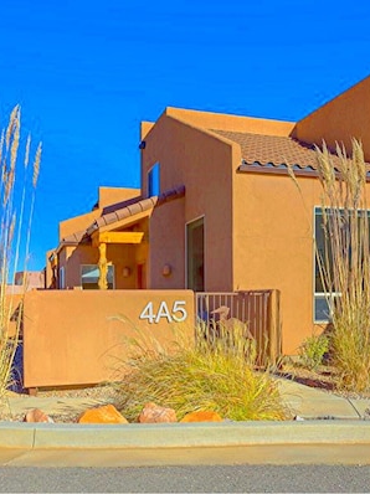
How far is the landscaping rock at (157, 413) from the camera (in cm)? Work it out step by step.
Opposite edges: (137, 417), (177, 416)
Physical span ~ 34.1 cm
Apparent span = sqrt((177 - 137)**2 + (417 - 416)**2) = 40 px
Focal length ~ 520 px
Depth = focal length * physical span / apparent span = 520 * 34.1 / 40 = 443.3 cm
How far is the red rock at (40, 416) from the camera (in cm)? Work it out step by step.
Opposite edges: (23, 418), (53, 419)
Physical span ~ 27.1 cm
Apparent span = sqrt((53 - 23)**2 + (419 - 418)**2) = 30 px
Depth = focal length * physical span / apparent span = 520 * 27.1 / 30 = 469.7 cm
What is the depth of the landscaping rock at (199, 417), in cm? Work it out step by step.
Opposite edges: (180, 419), (222, 418)
Physical span ~ 36.7 cm
Apparent span = sqrt((222 - 180)**2 + (419 - 418)**2) = 42 px
Depth = focal length * physical span / apparent span = 520 * 36.7 / 42 = 454.4 cm
